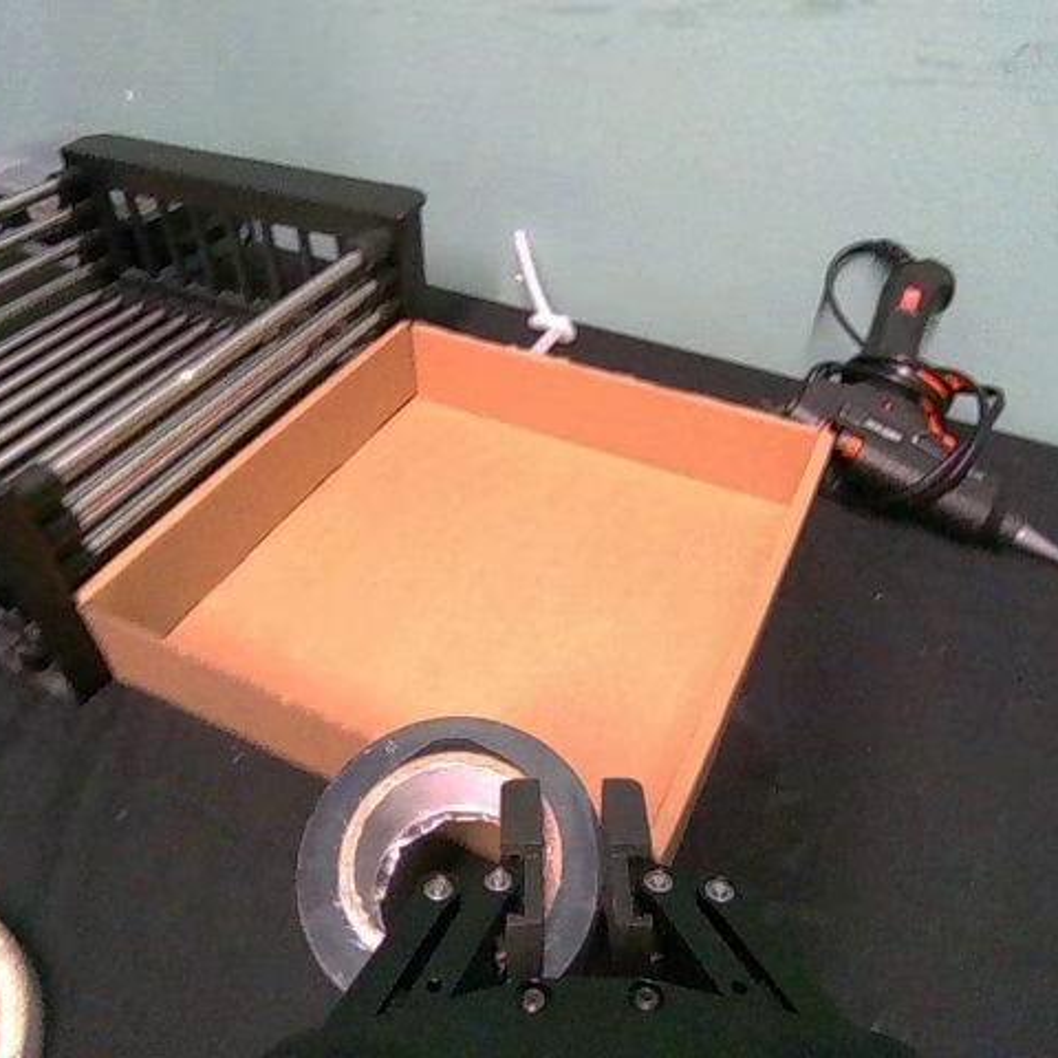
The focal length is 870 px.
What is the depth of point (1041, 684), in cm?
29.7
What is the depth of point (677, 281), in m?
0.46
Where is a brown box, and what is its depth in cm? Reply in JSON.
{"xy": [543, 545], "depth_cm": 34.8}
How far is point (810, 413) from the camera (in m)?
0.36
